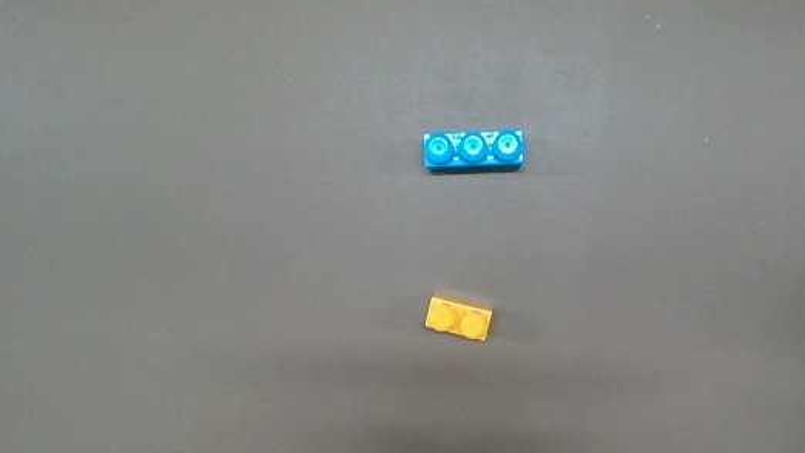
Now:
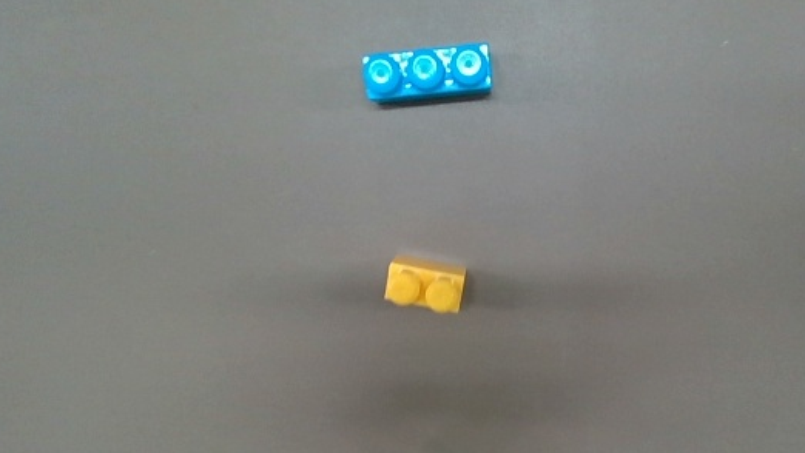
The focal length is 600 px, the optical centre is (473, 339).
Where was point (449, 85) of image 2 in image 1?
[490, 159]
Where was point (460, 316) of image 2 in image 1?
[486, 344]
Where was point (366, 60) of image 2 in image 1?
[427, 137]
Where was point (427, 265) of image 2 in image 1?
[462, 301]
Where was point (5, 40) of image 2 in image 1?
[140, 106]
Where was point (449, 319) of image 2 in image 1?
[477, 346]
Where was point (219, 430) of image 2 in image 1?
[269, 435]
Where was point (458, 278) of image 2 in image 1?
[487, 312]
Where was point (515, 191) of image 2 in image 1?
[536, 245]
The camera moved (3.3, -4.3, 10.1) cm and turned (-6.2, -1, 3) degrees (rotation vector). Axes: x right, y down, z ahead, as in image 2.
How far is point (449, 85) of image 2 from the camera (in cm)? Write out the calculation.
Same point in image 1: (490, 159)
Lens distortion: small
With the camera's turn undone = (490, 159) rotated by (6.2, 1, -3) degrees = (490, 85)
Parallax in x = 490 - 449 = 41 px
Pixels from centre = 490 - 473 = 17 px
Depth = (focal length · move right - pixels from centre · move ahead) / parallax = (600 · 3.3 - 17 · 10.1) / 41 = (1980 - 171.7) / 41 = 1808.3 / 41 = 44.1 cm
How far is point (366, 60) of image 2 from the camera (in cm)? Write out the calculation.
Same point in image 1: (427, 137)
Lens distortion: small
With the camera's turn undone = (427, 137) rotated by (6.2, 1, -3) degrees = (423, 65)
Parallax in x = 423 - 366 = 57 px
Pixels from centre = 423 - 473 = -50 px
Depth = (focal length · move right - pixels from centre · move ahead) / parallax = (600 · 3.3 - (-50) · 10.1) / 57 = (1980 - (-505)) / 57 = 2485 / 57 = 43.6 cm
